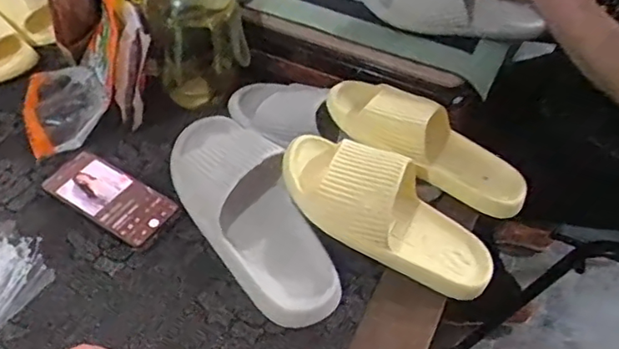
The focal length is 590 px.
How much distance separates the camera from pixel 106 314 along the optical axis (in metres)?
0.59

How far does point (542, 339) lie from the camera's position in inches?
51.04

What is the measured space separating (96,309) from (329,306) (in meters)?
0.24

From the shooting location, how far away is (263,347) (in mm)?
568

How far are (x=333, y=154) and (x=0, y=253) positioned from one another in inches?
14.17

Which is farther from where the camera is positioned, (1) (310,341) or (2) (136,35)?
(2) (136,35)

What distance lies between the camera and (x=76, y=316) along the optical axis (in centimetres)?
58.7

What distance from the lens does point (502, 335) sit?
1.29m

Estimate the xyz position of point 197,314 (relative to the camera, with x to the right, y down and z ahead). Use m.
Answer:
(-0.113, 0.141, 0.590)

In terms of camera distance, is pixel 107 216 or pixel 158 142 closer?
pixel 107 216

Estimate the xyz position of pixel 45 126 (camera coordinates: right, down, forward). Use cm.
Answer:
(-33.2, -6.0, 73.7)

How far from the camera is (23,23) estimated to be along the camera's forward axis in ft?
2.83

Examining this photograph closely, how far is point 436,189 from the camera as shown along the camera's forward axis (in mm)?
674

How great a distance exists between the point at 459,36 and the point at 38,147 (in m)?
0.54

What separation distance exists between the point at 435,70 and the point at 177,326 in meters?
0.42

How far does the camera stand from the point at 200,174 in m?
0.65

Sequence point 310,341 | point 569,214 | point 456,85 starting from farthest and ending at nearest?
1. point 569,214
2. point 456,85
3. point 310,341

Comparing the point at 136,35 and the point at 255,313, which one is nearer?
the point at 255,313

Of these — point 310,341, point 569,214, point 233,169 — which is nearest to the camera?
point 310,341

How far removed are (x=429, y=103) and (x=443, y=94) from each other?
40 millimetres

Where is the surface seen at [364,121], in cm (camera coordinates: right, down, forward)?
(6.2, -6.0, 66.5)

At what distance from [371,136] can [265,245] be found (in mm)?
174

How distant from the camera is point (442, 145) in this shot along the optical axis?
67.0 cm
